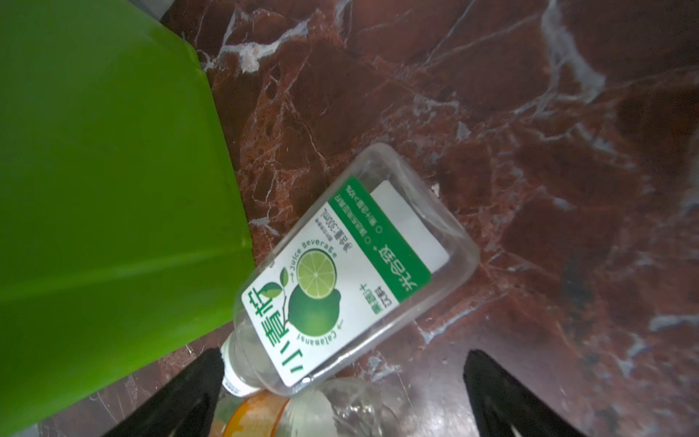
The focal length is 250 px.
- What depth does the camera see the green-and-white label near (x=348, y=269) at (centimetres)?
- roughly 10.9 cm
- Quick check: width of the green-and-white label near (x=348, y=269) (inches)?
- roughly 2.0 in
